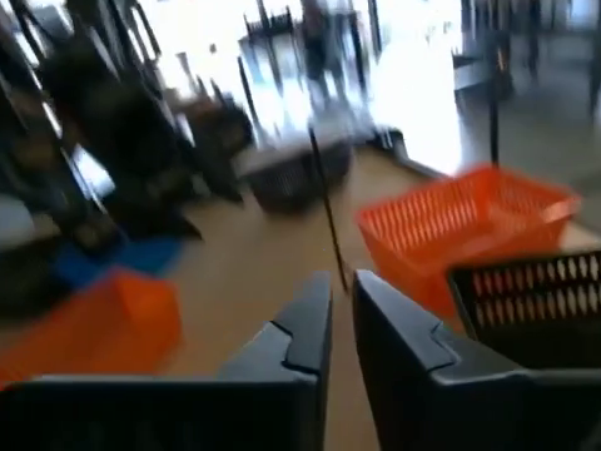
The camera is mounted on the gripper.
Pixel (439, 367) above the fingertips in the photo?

No.

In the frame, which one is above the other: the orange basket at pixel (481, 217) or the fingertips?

In the frame, the orange basket at pixel (481, 217) is above the fingertips.

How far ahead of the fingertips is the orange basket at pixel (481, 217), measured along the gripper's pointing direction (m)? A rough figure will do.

About 0.25 metres along the axis.

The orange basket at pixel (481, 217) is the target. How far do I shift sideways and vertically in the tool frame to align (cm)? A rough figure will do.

It's 14 centimetres to the right and 6 centimetres down in the gripper's frame.

